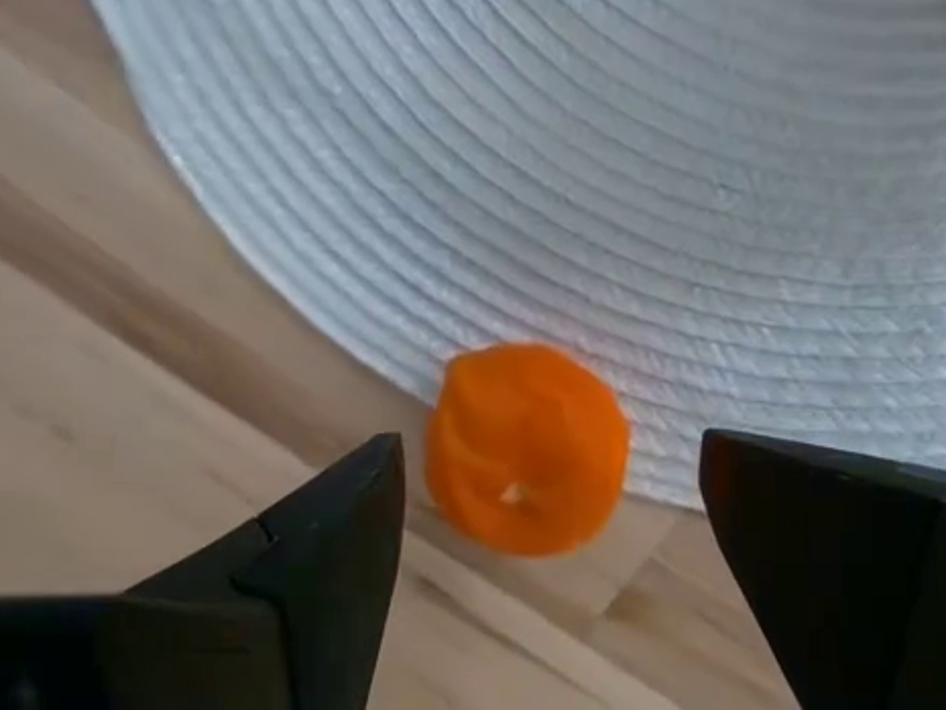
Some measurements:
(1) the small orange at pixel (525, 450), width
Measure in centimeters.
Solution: 4.1
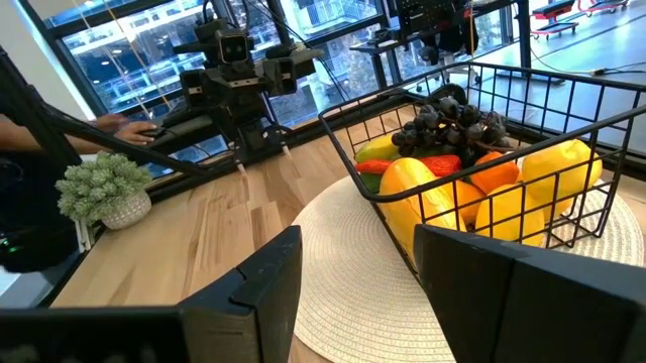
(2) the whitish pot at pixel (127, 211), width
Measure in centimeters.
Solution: 5.3
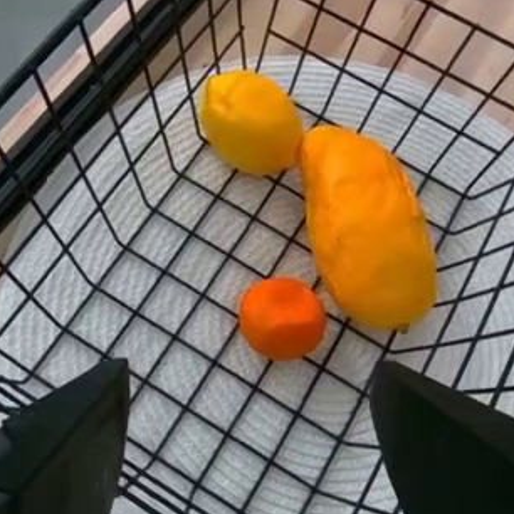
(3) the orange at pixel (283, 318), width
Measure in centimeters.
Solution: 4.3
